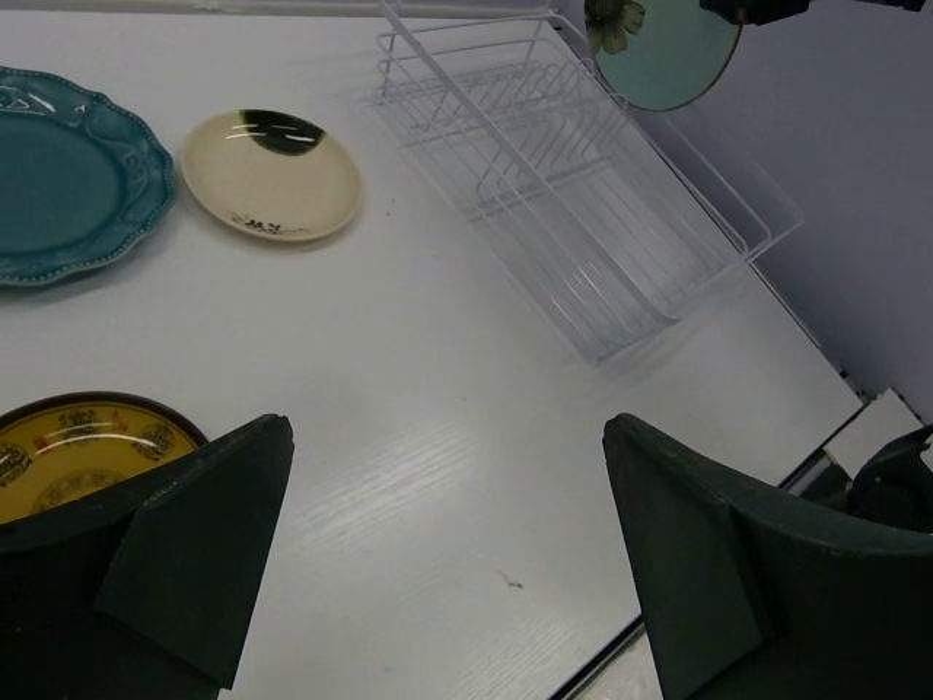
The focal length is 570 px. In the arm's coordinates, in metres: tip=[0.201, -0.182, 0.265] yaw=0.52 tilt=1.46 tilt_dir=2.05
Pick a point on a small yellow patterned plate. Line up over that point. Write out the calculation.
Small yellow patterned plate: at (69, 445)
Going straight down, the gripper lands at: (311, 593)
Gap right in the image ≈ -0.155 m
Gap up in the image ≈ 0.071 m
Image right, in the arm's axes = (cos(yaw), sin(yaw)) = (cos(0.52), sin(0.52)) = (0.868, 0.497)
Image up, in the arm's axes = (-sin(yaw), cos(yaw)) = (-0.497, 0.868)
Move = gap right × image right + gap up × image up = -0.155 × (0.868, 0.497) + 0.071 × (-0.497, 0.868) = (-0.170, -0.015) m
New position = tip + move = (0.201, -0.182) + (-0.170, -0.015) = (0.031, -0.197) m
Length of the move = √((-0.170)² + (-0.015)²) = 0.171 m
Lined up already (within 0.02 m)? 0.171 ≥ 0.02, so no
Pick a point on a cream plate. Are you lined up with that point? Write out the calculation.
Cream plate: at (270, 174)
Going straight down, the gripper lands at: (311, 593)
Gap right in the image ≈ -0.088 m
Gap up in the image ≈ 0.344 m
Image right, in the arm's axes = (cos(yaw), sin(yaw)) = (cos(0.52), sin(0.52)) = (0.868, 0.497)
Image up, in the arm's axes = (-sin(yaw), cos(yaw)) = (-0.497, 0.868)
Move = gap right × image right + gap up × image up = -0.088 × (0.868, 0.497) + 0.344 × (-0.497, 0.868) = (-0.247, 0.255) m
New position = tip + move = (0.201, -0.182) + (-0.247, 0.255) = (-0.046, 0.073) m
Length of the move = √((-0.247)² + 0.255²) = 0.355 m
Lined up (within 0.02 m)? 0.355 ≥ 0.02, so no
